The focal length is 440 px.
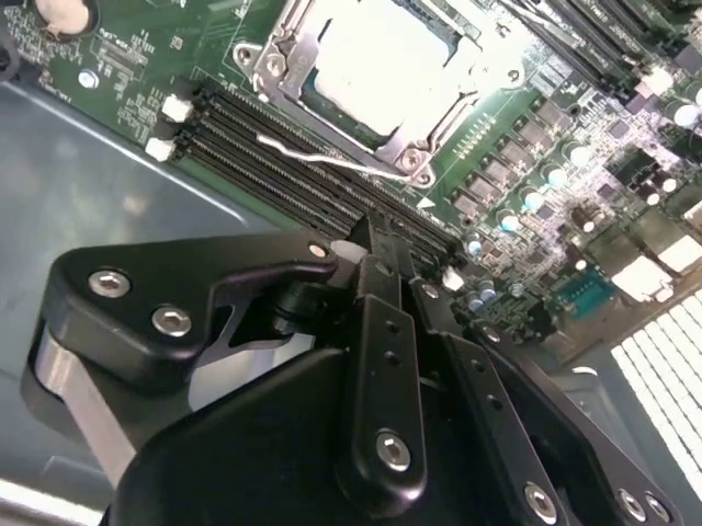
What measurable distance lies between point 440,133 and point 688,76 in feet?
0.328

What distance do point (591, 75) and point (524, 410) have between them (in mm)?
141

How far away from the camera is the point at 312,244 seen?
11.3cm

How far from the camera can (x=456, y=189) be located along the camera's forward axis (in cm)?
20.5

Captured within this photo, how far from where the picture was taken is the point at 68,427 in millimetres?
76

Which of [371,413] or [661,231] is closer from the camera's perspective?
[371,413]

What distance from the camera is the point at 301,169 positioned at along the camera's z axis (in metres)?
0.201

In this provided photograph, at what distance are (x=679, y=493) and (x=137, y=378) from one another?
0.622 ft

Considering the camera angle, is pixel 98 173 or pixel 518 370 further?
pixel 98 173

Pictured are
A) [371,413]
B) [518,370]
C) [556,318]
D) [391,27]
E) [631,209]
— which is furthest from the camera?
[556,318]

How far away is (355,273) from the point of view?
0.118 m

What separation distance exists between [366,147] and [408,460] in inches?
5.97

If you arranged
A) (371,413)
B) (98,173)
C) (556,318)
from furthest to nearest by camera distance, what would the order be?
(556,318), (98,173), (371,413)

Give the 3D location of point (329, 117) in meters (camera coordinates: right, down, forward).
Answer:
(-0.008, -0.062, 0.188)

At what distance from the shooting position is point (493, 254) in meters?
0.225

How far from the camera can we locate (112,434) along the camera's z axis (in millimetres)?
63

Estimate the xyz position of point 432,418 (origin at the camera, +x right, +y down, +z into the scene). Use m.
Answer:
(0.016, 0.030, 0.082)

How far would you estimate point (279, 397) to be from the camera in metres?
0.071

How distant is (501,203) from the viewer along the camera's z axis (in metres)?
0.208

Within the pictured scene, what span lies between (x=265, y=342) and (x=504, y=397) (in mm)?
54

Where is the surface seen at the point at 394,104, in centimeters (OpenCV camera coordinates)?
(1.9, -6.4, 17.8)

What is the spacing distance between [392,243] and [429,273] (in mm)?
89
